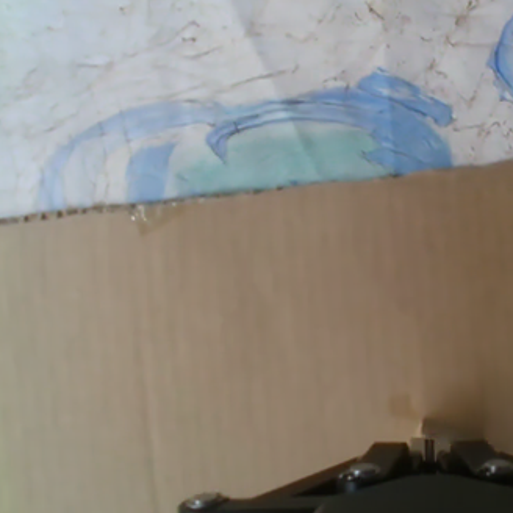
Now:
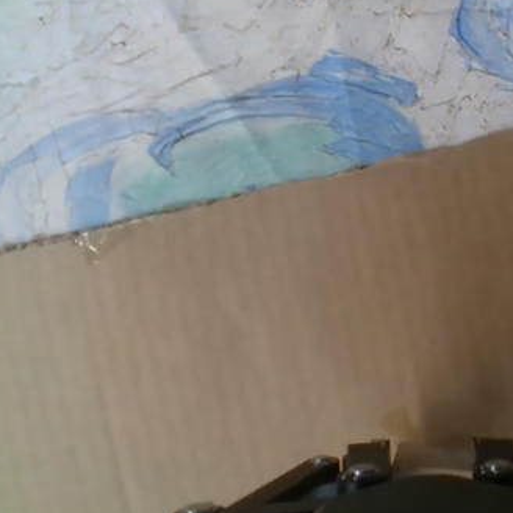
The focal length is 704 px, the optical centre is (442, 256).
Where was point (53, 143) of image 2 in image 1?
[121, 122]
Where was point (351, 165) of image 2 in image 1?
[385, 172]
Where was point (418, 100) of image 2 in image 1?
[452, 122]
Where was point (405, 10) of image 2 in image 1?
[450, 39]
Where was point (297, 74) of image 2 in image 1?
[347, 85]
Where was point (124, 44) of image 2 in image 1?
[194, 40]
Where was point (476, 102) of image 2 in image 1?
[503, 129]
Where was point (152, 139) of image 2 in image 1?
[210, 129]
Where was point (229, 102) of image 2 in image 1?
[283, 104]
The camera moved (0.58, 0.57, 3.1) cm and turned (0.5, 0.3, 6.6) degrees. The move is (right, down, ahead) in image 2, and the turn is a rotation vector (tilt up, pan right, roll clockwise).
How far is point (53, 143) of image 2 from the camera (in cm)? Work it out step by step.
In image 1: (121, 122)
Lens distortion: small
Corrected for the turn = (121, 122) rotated by (-0.5, -0.3, -6.6) degrees = (104, 166)
Parallax in x = 104 - 53 = 51 px
Pixels from centre = 104 - 442 = -338 px
Depth = (focal length × move right - pixels from centre × move ahead) / parallax = (704 × 0.58 - (-338) × 3.1) / 51 = (408.32 - (-1047.8)) / 51 = 1456.12 / 51 = 28.6 cm
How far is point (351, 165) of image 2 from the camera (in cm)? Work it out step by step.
In image 1: (385, 172)
Lens distortion: small
Corrected for the turn = (385, 172) rotated by (-0.5, -0.3, -6.6) degrees = (372, 185)
Parallax in x = 372 - 351 = 21 px
Pixels from centre = 372 - 442 = -70 px
Depth = (focal length × move right - pixels from centre × move ahead) / parallax = (704 × 0.58 - (-70) × 3.1) / 21 = (408.32 - (-217)) / 21 = 625.32 / 21 = 29.8 cm
